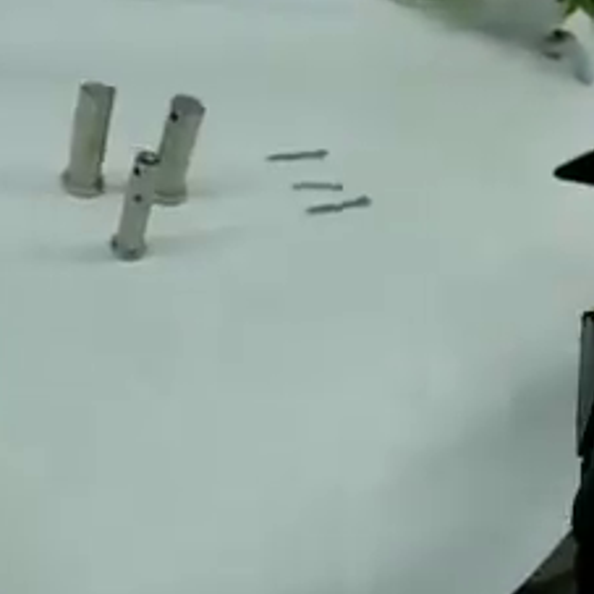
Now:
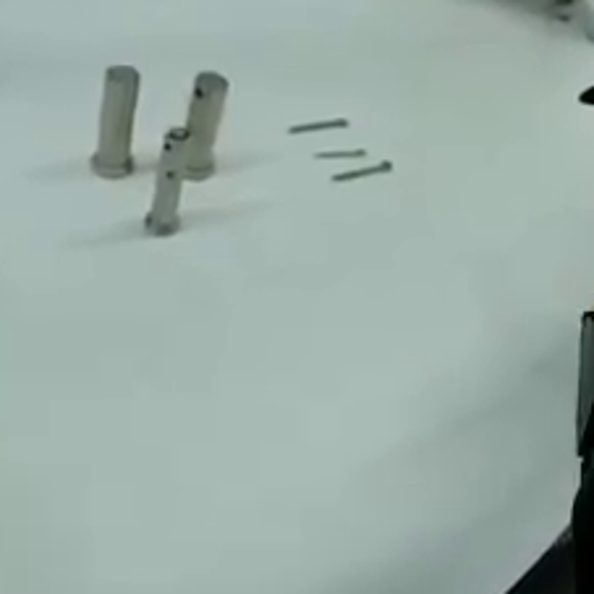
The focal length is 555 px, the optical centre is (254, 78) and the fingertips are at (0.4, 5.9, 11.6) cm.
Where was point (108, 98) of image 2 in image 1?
[82, 114]
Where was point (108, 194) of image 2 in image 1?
[77, 213]
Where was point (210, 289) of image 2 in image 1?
[185, 312]
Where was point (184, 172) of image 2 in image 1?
[153, 196]
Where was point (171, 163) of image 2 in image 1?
[139, 187]
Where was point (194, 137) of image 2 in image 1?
[166, 161]
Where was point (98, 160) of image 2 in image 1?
[68, 178]
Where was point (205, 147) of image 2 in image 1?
[177, 172]
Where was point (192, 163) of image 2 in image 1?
[162, 188]
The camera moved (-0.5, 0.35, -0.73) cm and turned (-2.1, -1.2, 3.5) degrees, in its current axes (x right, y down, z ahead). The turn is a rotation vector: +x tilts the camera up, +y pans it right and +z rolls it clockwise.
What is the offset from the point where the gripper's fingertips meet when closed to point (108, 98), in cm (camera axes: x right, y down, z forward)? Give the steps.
Same point in image 1: (82, 114)
Lens distortion: too large to triangulate
Depth by eye ≈ 28.9 cm
Right of the camera ≈ -7.8 cm
Down from the camera ≈ 1.1 cm
From the fingertips = (right, down, depth) - fingertips = (-7.8, 1.1, 28.9) - (0.4, 5.9, 11.6) = (-8.2, -4.8, 17.3) cm
Between the fingers? no
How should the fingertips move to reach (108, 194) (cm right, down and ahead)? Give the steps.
Same point in image 1: (77, 213)
Lens distortion: too large to triangulate
Depth by eye ≈ 29.9 cm
Right of the camera ≈ -8.2 cm
Down from the camera ≈ 6.6 cm
From the fingertips = (right, down, depth) - fingertips = (-8.2, 6.6, 29.9) - (0.4, 5.9, 11.6) = (-8.6, 0.7, 18.3) cm
Between the fingers? no
